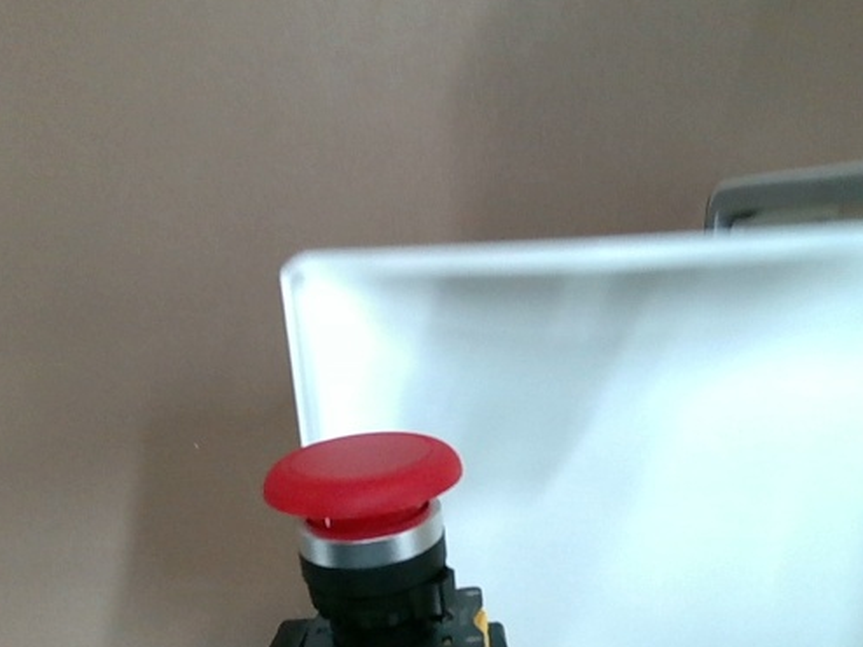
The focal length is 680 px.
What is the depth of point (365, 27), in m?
0.308
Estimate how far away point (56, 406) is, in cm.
35.8
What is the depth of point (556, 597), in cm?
27.0
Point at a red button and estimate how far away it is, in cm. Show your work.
Pixel: (367, 485)
Endpoints: (266, 500), (460, 472)
Apparent size = √((460 - 266)² + (500 - 472)²) = 196 px
True size ≈ 4.0 cm
Distance from the camera = focal length · true size / apparent size = 680 · 4.0 / 196 = 13.9 cm
